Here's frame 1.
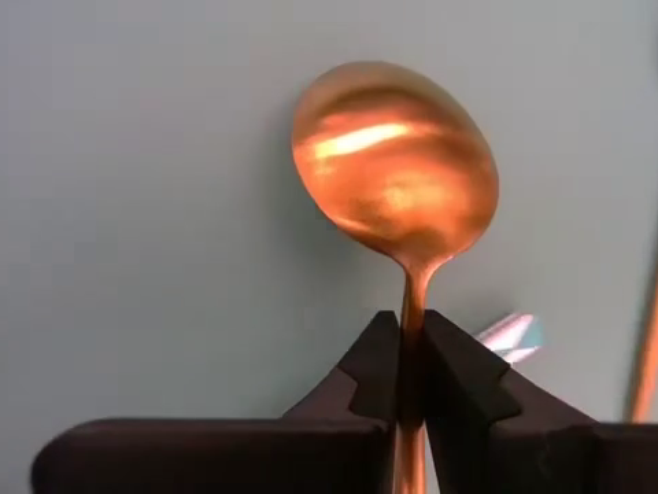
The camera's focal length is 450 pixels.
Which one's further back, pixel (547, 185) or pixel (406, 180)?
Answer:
pixel (547, 185)
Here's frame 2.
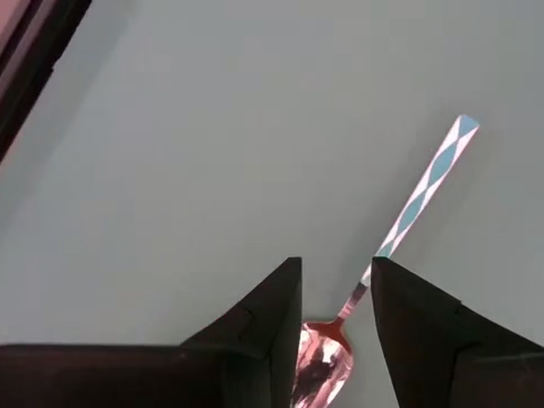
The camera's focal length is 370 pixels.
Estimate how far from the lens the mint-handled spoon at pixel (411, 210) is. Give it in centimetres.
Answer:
19.8
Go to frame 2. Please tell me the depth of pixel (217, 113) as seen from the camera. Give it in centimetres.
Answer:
22.3
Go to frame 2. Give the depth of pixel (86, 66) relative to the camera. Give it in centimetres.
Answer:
23.9
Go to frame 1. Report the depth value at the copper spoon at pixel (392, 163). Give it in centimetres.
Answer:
9.8
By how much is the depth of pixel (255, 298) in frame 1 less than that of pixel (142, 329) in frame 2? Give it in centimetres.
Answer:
11.1
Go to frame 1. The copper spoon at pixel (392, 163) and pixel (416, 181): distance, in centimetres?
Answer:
0.7
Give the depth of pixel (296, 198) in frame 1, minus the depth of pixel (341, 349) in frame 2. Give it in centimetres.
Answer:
-7.4
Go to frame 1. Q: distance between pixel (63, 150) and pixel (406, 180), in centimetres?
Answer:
7.6
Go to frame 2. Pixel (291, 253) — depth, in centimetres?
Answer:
21.3
